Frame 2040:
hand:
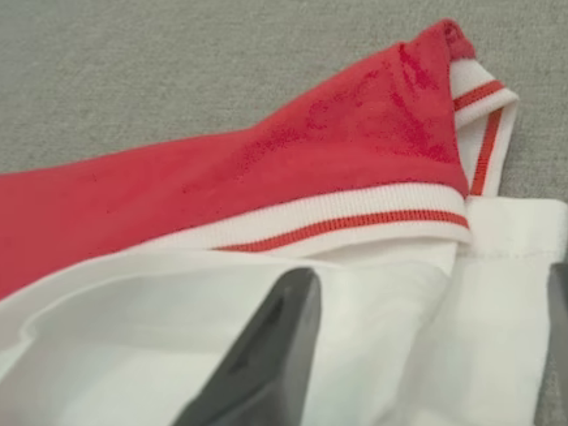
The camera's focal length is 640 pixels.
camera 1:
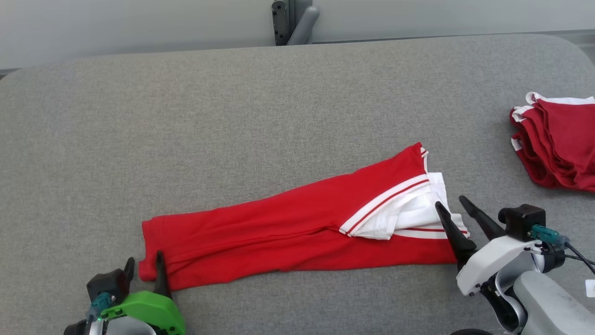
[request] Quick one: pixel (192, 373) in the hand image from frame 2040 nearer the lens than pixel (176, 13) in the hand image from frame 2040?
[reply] Yes.
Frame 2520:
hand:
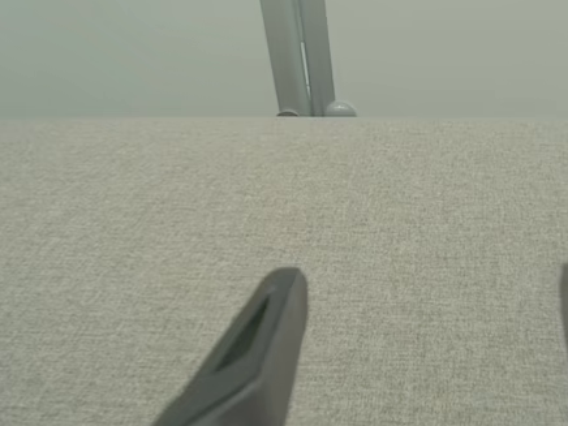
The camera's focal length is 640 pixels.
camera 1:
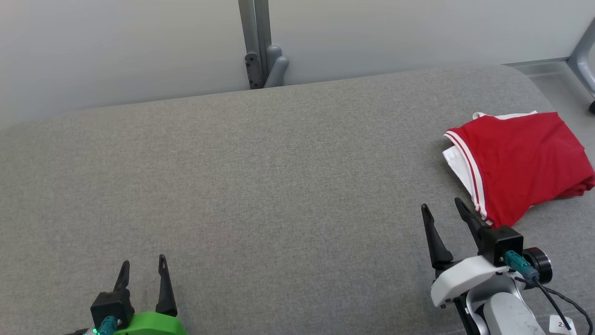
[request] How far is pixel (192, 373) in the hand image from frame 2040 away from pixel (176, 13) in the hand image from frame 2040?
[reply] Around 218mm.
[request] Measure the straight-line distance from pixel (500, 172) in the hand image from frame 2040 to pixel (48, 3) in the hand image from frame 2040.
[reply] Roughly 290mm.
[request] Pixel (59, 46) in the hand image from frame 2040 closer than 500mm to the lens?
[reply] Yes.
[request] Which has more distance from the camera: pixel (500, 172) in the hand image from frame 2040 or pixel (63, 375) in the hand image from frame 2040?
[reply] Pixel (500, 172) in the hand image from frame 2040, by depth.
